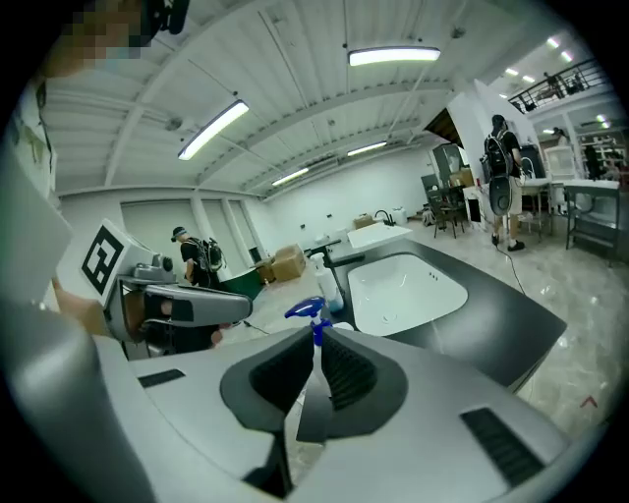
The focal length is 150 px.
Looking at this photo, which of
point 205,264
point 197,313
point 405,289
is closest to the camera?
point 197,313

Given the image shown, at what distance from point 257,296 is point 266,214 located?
3182 mm

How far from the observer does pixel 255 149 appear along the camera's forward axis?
8.419ft

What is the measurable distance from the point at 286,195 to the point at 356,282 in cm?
504.6

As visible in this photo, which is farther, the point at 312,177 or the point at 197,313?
the point at 312,177

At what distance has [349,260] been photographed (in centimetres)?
43.2

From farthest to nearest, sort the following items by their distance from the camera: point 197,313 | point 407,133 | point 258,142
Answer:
point 407,133
point 258,142
point 197,313

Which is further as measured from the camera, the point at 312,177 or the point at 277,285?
the point at 312,177

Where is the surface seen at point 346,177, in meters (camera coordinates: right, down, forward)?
(0.957, -2.607, 4.640)

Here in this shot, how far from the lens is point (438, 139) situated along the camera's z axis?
3142mm

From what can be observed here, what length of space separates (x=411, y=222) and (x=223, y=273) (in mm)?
5300

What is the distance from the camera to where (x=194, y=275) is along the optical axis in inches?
65.49

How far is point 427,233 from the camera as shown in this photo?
2917mm

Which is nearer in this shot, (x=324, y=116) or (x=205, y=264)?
(x=205, y=264)

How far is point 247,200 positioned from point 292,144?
234.2 centimetres

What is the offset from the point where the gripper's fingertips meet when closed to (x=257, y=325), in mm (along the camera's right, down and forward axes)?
(-854, 968, 1830)

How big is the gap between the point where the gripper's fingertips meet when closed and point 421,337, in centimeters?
26.3

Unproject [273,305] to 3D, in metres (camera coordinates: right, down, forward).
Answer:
(-0.761, 0.868, 2.432)

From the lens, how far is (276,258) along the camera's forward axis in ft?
11.571

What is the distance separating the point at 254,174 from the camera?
3620 millimetres

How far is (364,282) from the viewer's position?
2.125 feet

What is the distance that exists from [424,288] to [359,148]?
447.6 centimetres

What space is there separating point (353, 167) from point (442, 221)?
10.794ft

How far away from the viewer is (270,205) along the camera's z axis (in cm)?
512.2

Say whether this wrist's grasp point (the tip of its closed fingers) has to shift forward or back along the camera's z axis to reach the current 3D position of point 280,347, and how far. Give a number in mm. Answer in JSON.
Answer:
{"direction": "back", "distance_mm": 34}

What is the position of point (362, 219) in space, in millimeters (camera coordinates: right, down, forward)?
(1428, -1134, 4640)

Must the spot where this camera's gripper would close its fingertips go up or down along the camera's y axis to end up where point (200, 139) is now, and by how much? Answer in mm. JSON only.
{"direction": "up", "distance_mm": 1520}
